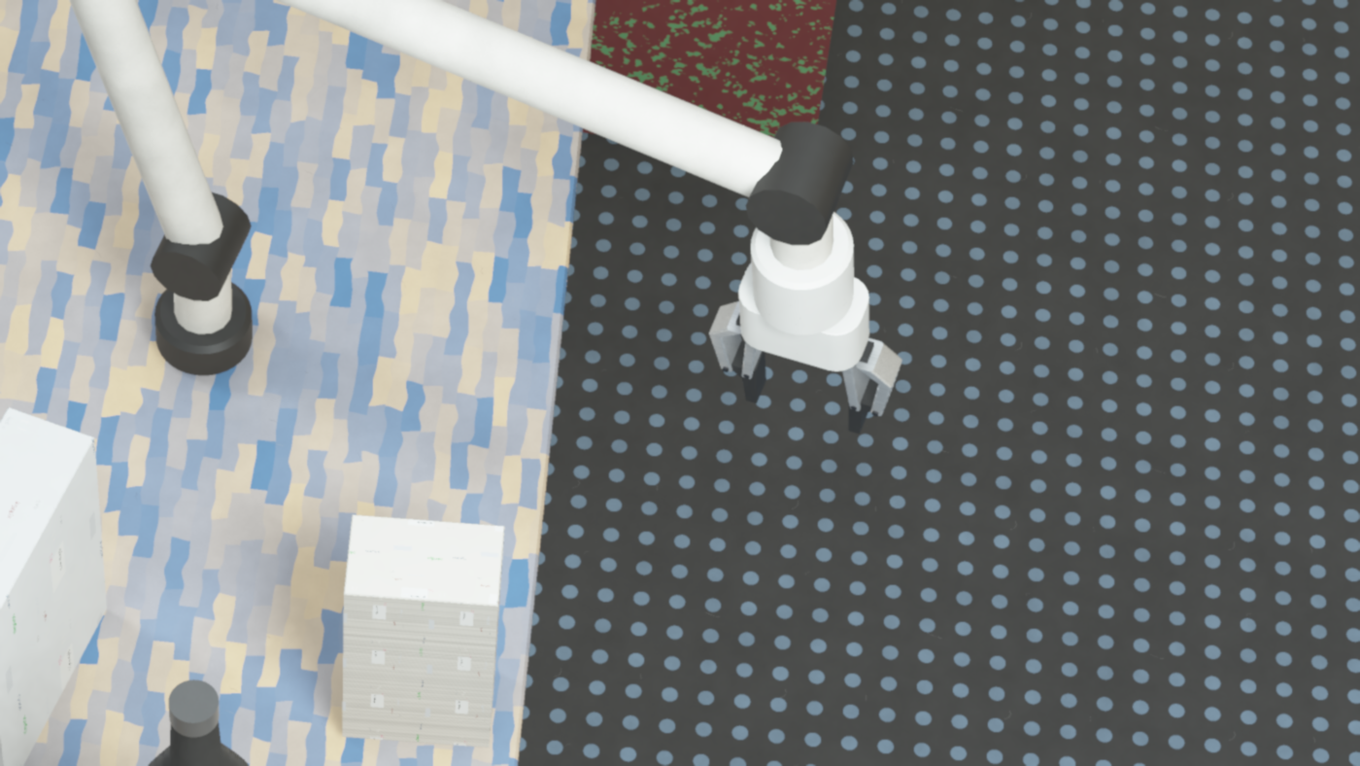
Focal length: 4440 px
depth from camera for the box located at [421, 630]
Round it. around 9 feet
depth from camera for the spot at pixel [584, 758]
Round it. around 12 feet
depth from camera for the spot at pixel [33, 645]
Round it. around 9 feet
depth from camera for the spot at pixel [138, 484]
Round it. around 10 feet
depth from camera for the spot at pixel [512, 456]
Round it. around 10 feet
depth from camera for the spot at pixel [54, 481]
Round it. around 9 feet
ok so the spot at pixel [536, 639] and the spot at pixel [149, 523], which one is further away from the camera in this shot the spot at pixel [536, 639]
